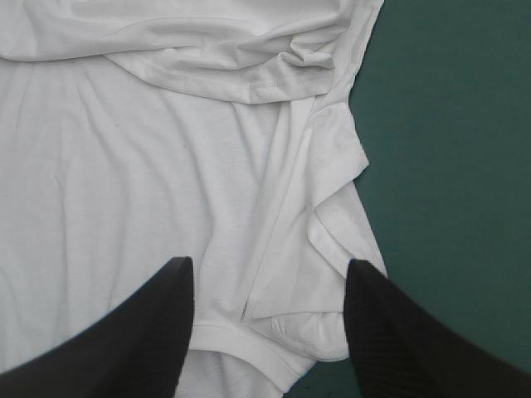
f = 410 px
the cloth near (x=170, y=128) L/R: Left.
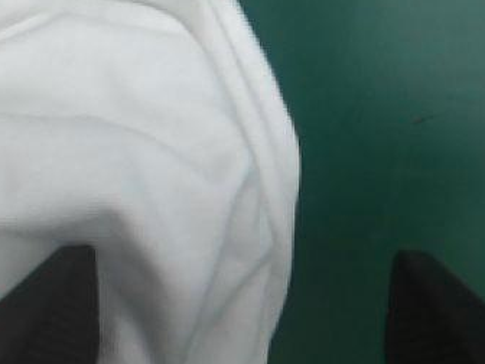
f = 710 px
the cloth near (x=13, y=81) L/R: Left.
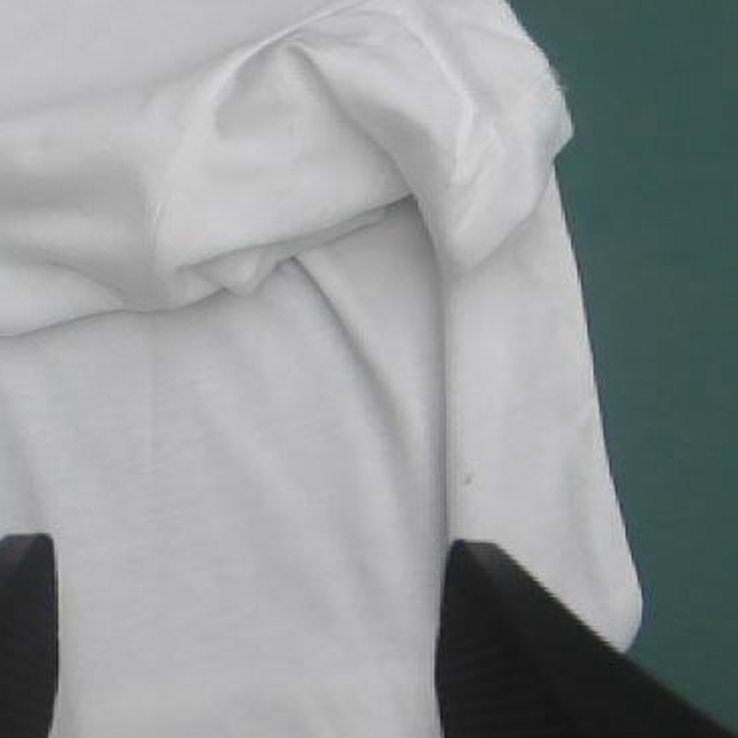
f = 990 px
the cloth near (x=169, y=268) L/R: Left.
